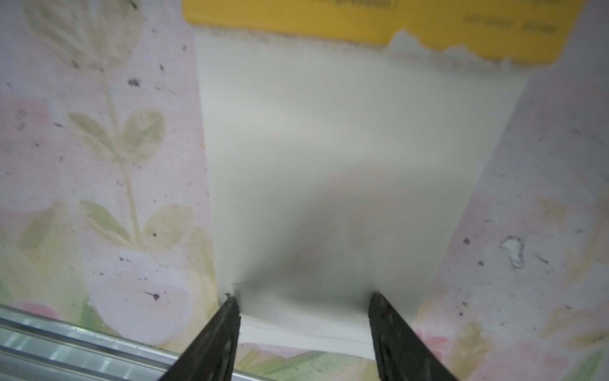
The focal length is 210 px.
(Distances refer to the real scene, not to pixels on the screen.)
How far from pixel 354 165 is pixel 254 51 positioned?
4.9 centimetres

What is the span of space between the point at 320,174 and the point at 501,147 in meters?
0.065

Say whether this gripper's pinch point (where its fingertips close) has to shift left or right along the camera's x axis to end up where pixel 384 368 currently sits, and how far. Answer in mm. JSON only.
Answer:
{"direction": "right", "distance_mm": 31}

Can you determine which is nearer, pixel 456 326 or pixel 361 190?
pixel 361 190

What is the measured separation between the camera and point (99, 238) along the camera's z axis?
4.12 inches

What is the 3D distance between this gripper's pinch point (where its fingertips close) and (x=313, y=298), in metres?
0.013

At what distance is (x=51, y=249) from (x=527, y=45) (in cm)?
21.3

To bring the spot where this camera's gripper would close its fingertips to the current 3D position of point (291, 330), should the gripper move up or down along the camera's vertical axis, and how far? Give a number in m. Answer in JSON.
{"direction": "down", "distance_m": 0.023}

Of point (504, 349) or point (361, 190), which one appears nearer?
point (361, 190)

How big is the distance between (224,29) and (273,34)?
0.016 meters

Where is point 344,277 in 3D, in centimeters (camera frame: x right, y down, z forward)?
(2.0, 4.0, 10.1)

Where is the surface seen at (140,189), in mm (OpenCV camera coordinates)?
(-70, 1, 93)

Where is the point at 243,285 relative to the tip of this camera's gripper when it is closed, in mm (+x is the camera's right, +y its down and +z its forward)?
(-30, -5, 13)

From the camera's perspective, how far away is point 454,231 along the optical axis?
90 mm

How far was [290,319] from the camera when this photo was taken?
0.373ft

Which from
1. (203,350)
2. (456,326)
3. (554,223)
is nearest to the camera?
(203,350)

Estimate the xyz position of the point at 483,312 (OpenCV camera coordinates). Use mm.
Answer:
(91, 58, 107)

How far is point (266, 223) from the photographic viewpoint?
9.3 centimetres

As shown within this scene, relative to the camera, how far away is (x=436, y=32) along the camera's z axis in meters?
0.064

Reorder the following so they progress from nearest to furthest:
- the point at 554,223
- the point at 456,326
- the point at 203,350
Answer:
1. the point at 203,350
2. the point at 554,223
3. the point at 456,326

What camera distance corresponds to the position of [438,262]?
0.097m

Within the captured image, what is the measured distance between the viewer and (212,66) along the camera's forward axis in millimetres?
72

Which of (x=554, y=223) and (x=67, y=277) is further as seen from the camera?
(x=67, y=277)

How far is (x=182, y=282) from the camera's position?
0.368 ft

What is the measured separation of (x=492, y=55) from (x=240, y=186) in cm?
9.4

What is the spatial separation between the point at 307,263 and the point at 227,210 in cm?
4.3

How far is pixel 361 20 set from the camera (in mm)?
63
